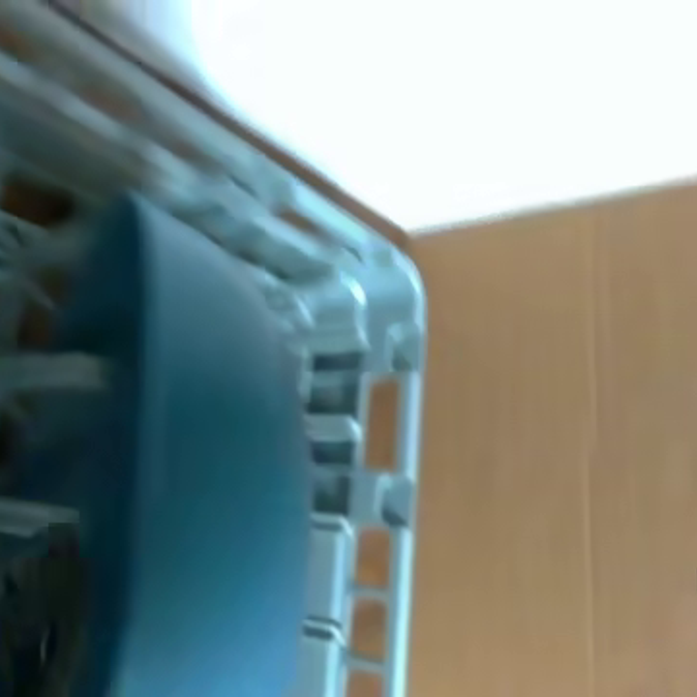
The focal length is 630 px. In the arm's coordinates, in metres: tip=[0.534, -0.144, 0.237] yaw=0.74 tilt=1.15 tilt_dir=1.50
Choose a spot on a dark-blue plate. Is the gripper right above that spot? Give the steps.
Dark-blue plate: at (198, 446)
Going straight down, the gripper lands at: (202, 562)
Offset right in the image ≈ -0.002 m
Offset up in the image ≈ 0.020 m
Image right, in the arm's axes = (cos(yaw), sin(yaw)) = (cos(0.74), sin(0.74)) = (0.738, 0.674)
Image up, in the arm's axes = (-sin(yaw), cos(yaw)) = (-0.674, 0.738)
Move = offset right × image right + offset up × image up = -0.002 × (0.738, 0.674) + 0.020 × (-0.674, 0.738) = (-0.015, 0.013) m
Goal = tip + move = (0.534, -0.144) + (-0.015, 0.013) = (0.519, -0.131) m
Distance to move = √((-0.015)² + 0.013²) = 0.01985 m
Lined up (within 0.02 m)? 0.01985 < 0.02, so yes
